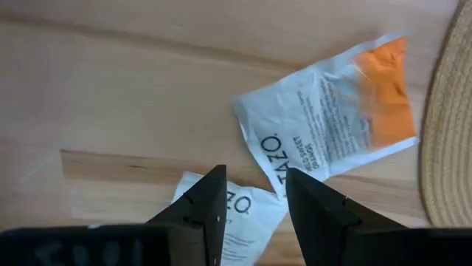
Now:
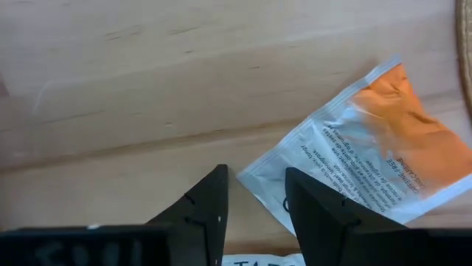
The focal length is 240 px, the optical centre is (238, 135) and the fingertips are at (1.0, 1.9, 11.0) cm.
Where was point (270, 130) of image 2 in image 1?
[269, 66]
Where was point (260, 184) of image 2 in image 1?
[248, 116]
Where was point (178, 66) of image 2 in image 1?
out of view
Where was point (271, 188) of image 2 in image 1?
[256, 124]
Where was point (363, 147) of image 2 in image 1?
[346, 103]
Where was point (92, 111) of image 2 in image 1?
out of view
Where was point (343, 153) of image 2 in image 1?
[327, 105]
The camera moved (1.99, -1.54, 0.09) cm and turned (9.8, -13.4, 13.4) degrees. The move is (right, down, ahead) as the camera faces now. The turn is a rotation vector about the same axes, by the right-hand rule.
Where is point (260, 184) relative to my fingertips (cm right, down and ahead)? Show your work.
In image 1: (248, 116)
Lens distortion: small
Without the rotation = (248, 116) rotated by (-9.8, 13.4, -13.4) degrees = (305, 148)
Parallax in x = 305 - 260 = 45 px
Pixels from centre = 305 - 238 = 67 px
Depth = (focal length × move right - pixels from centre × move ahead) / parallax = (240 × 1.99 - 67 × 0.09) / 45 = (477.6 - 6.03) / 45 = 471.57 / 45 = 10.5 cm
Right of the camera = (x - centre x) × depth / focal length = (260 - 238) × 10.5 / 240 = 1.0 cm
Down from the camera = (y - centre y) × depth / focal length = (184 - 135) × 10.5 / 240 = 2.1 cm
Offset = (right, down, depth) - fingertips = (1.0, 2.1, 10.5) - (1.0, 1.9, 11.0) = (0.0, 0.2, -0.5) cm
Between the fingers? yes
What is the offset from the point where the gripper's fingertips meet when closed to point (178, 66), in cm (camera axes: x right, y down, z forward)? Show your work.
In image 1: out of view, so can't triangulate
Depth ≈ 9.1 cm
Right of the camera = (x - centre x) × depth / focal length = (178 - 238) × 9.1 / 240 = -2.3 cm
Down from the camera = (y - centre y) × depth / focal length = (66 - 135) × 9.1 / 240 = -2.6 cm
Offset = (right, down, depth) - fingertips = (-2.3, -2.6, 9.1) - (1.0, 1.9, 11.0) = (-3.3, -4.5, -1.9) cm
Between the fingers? no
